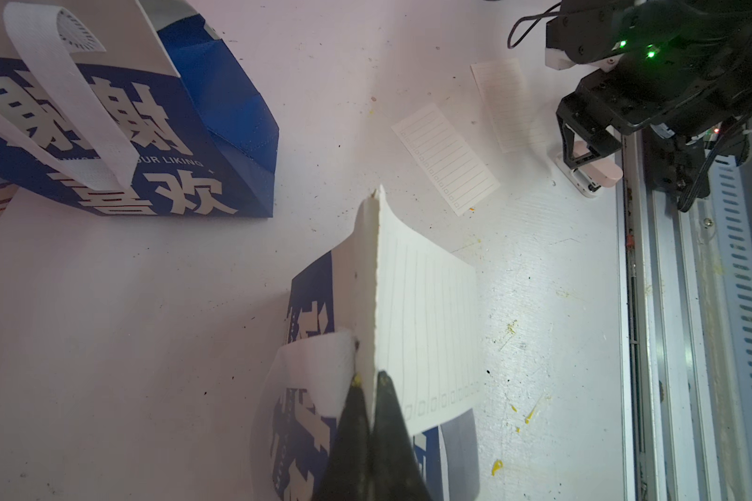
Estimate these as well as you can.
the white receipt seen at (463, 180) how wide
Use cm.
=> 6.6 centimeters
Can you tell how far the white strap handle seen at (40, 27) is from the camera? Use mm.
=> 153 millimeters
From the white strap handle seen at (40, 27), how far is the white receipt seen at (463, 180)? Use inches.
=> 14.5 inches
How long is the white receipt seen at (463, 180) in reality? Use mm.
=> 136 millimeters
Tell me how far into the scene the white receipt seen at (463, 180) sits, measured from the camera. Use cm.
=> 39.0 centimeters
